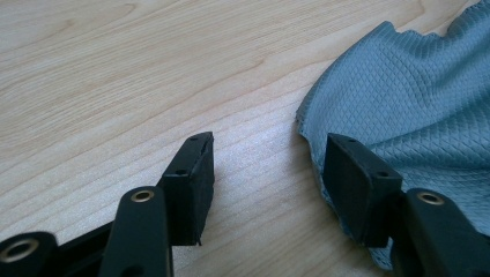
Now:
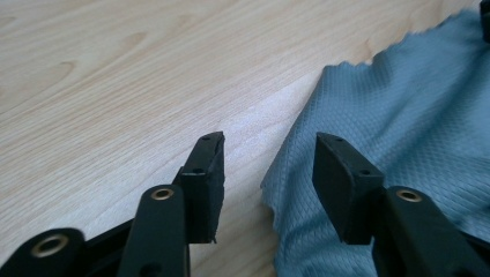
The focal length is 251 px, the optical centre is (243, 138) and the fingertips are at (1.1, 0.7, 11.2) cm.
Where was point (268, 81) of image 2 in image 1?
[315, 28]
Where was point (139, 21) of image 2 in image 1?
out of view
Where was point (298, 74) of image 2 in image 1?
[346, 23]
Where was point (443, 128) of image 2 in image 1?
out of view
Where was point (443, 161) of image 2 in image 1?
out of view
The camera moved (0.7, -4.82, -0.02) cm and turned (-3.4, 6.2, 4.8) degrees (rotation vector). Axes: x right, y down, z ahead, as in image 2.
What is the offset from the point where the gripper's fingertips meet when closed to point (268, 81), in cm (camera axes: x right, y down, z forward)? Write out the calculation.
Match in image 1: (315, 28)
Lens distortion: small
Without the rotation = (315, 28) rotated by (3.4, -6.2, -4.8) degrees = (278, 8)
Parallax in y = 8 - 81 = -73 px
Pixels from centre = 8 - 138 = -130 px
Depth = (focal length * move down - pixels from centre * move ahead) / parallax = (251 * (-4.82) - (-130) * (-0.02)) / (-73) = (-1209.82 - 2.6) / (-73) = -1212.42 / (-73) = 16.6 cm
Right of the camera = (x - centre x) * depth / focal length = (268 - 243) * 16.6 / 251 = 1.7 cm
Down from the camera = (y - centre y) * depth / focal length = (81 - 138) * 16.6 / 251 = -3.8 cm
From the fingertips = (right, down, depth) - fingertips = (1.7, -3.8, 16.6) - (1.1, 0.7, 11.2) = (0.6, -4.5, 5.4) cm
Between the fingers? no
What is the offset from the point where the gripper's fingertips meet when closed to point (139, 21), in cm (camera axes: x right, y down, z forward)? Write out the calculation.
Match in image 1: out of view, so can't triangulate
Estimated depth ~ 18.2 cm
Right of the camera ~ -7.7 cm
Down from the camera ~ -8.6 cm
From the fingertips = (right, down, depth) - fingertips = (-7.7, -8.6, 18.2) - (1.1, 0.7, 11.2) = (-8.8, -9.3, 7.0) cm
Between the fingers? no
